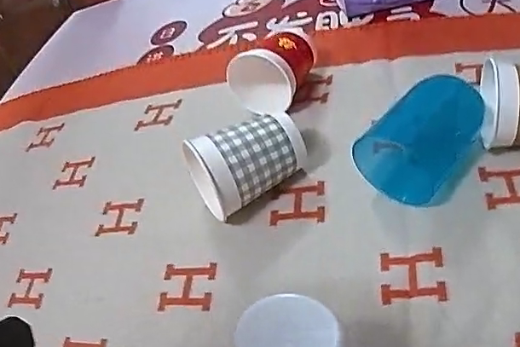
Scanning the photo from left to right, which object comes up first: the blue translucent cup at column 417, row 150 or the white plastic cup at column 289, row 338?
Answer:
the white plastic cup
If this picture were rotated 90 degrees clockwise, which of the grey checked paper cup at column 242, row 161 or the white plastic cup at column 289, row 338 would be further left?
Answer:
the white plastic cup
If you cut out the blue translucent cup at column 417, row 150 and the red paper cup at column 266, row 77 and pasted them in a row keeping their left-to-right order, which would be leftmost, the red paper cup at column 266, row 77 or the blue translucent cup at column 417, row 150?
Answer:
the red paper cup
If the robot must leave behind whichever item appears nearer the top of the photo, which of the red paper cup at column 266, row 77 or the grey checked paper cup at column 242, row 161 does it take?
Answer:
the grey checked paper cup
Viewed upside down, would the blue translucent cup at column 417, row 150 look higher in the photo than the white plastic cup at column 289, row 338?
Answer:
no
